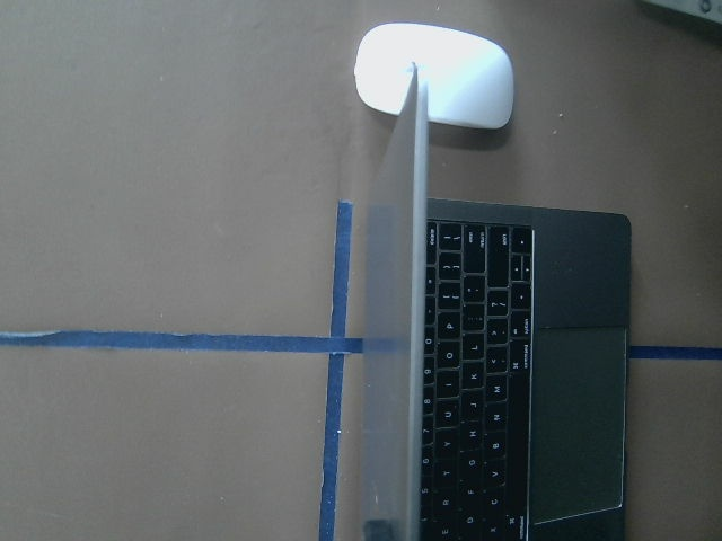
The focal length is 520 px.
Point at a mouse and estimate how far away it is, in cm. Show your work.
Position in the image: (465, 70)
Edges: (357, 59), (512, 88)
Size in pixels = sqrt((512 - 357)^2 + (88 - 59)^2) = 158 px
Actual size: about 10.8 cm
Distance = focal length * actual size / size in pixels = 520 * 10.8 / 158 = 35.5 cm
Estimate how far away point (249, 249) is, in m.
0.32
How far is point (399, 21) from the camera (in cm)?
34.7
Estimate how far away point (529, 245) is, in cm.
33.9
